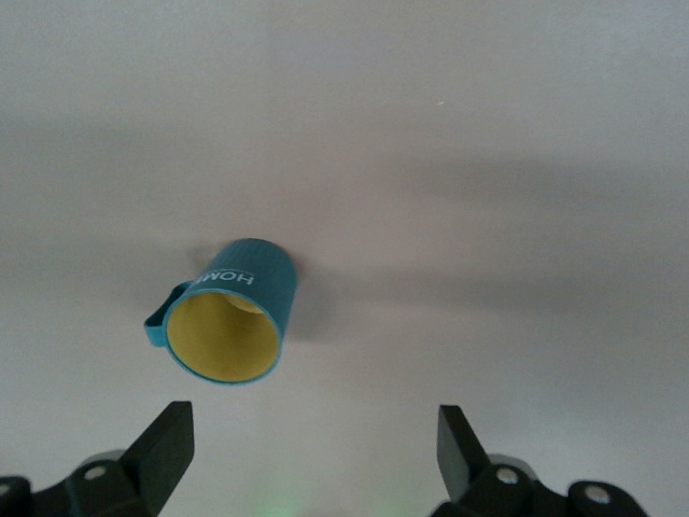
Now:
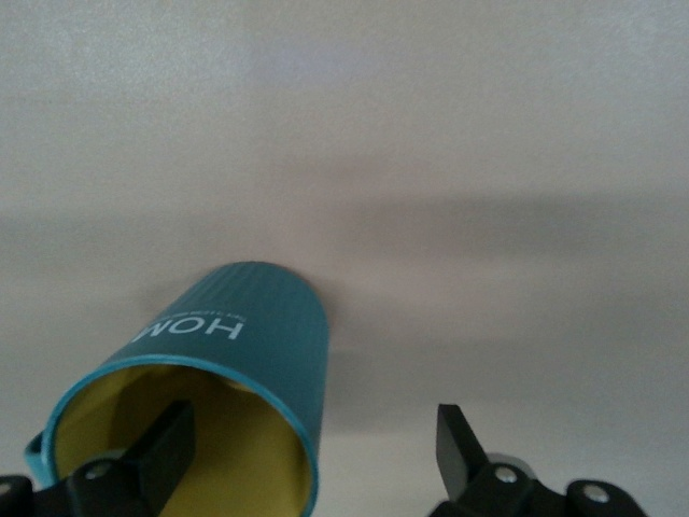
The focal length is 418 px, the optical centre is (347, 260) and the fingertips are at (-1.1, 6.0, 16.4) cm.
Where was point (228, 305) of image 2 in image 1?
[246, 267]
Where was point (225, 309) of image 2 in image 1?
[245, 269]
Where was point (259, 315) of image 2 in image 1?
[262, 275]
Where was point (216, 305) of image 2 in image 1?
[241, 266]
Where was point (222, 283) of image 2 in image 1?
[242, 253]
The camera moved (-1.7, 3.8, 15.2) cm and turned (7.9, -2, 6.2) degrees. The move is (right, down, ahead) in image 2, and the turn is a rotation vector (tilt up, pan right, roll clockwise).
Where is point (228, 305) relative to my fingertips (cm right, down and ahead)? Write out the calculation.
In image 1: (246, 267)
Lens distortion: small
Without the rotation = (246, 267) rotated by (-7.9, 2, -6.2) degrees = (265, 335)
Shift in x = 265 − 228 = 37 px
Pixels from centre = 265 − 347 = -82 px
Depth = (focal length × move right − pixels from centre × move ahead) / shift = (418 × (-1.7) − (-82) × 15.2) / 37 = (-710.6 − (-1246.4)) / 37 = 535.8 / 37 = 14.5 cm
Right of the camera = (x − centre x) × depth / focal length = (228 − 347) × 14.5 / 418 = -4.1 cm
Down from the camera = (y − centre y) × depth / focal length = (305 − 260) × 14.5 / 418 = 1.6 cm
From the fingertips = (right, down, depth) − fingertips = (-4.1, 1.6, 14.5) − (-1.1, 6.0, 16.4) = (-3.0, -4.4, -1.9) cm
Between the fingers? no
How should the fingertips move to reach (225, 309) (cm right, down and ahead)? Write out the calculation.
In image 1: (245, 269)
Lens distortion: small
Without the rotation = (245, 269) rotated by (-7.9, 2, -6.2) degrees = (264, 337)
Shift in x = 264 − 225 = 39 px
Pixels from centre = 264 − 347 = -83 px
Depth = (focal length × move right − pixels from centre × move ahead) / shift = (418 × (-1.7) − (-83) × 15.2) / 39 = (-710.6 − (-1261.6)) / 39 = 551 / 39 = 14.1 cm
Right of the camera = (x − centre x) × depth / focal length = (225 − 347) × 14.1 / 418 = -4.1 cm
Down from the camera = (y − centre y) × depth / focal length = (309 − 260) × 14.1 / 418 = 1.7 cm
From the fingertips = (right, down, depth) − fingertips = (-4.1, 1.7, 14.1) − (-1.1, 6.0, 16.4) = (-3.0, -4.3, -2.3) cm
Between the fingers? no
